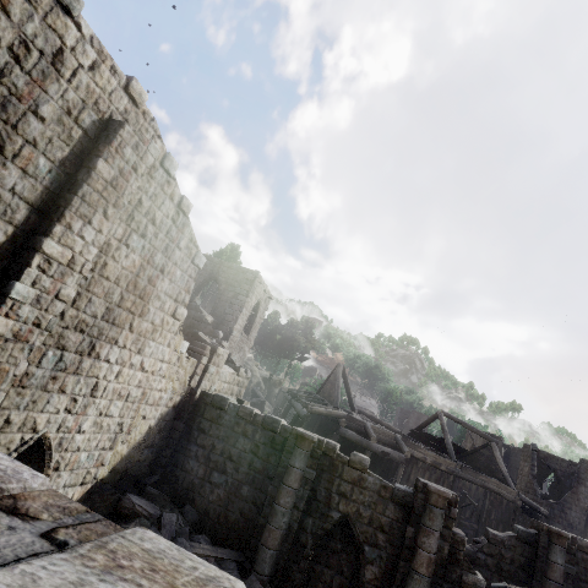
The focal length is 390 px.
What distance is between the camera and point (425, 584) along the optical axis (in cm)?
1232

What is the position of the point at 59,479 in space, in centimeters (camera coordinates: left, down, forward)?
(609, 476, 1100)

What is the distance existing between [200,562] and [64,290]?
27.1ft

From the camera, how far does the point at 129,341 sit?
11787 millimetres

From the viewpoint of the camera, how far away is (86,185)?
826 centimetres

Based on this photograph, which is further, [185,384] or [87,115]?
[185,384]

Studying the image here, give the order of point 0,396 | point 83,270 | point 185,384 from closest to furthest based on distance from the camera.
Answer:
1. point 0,396
2. point 83,270
3. point 185,384

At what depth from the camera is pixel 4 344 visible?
311 inches

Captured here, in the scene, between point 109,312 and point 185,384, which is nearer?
point 109,312

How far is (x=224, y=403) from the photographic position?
622 inches

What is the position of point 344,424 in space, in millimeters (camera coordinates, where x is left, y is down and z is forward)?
(-3233, 8015, 25256)

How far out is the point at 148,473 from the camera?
15189 millimetres

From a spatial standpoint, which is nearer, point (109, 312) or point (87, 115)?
point (87, 115)

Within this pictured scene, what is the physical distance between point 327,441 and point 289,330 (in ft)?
194

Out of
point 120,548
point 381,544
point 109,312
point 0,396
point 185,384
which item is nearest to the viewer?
point 120,548

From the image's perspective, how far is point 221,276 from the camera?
2986cm

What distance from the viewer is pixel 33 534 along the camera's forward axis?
1598 mm

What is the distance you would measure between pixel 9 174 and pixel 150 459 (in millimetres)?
11082

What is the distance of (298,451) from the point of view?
1427 centimetres

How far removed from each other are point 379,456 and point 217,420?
15.6 m

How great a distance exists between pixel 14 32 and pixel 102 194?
10.4 ft

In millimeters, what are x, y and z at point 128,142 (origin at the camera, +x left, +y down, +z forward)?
(3784, -3496, 8856)

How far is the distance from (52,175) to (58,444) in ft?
22.1
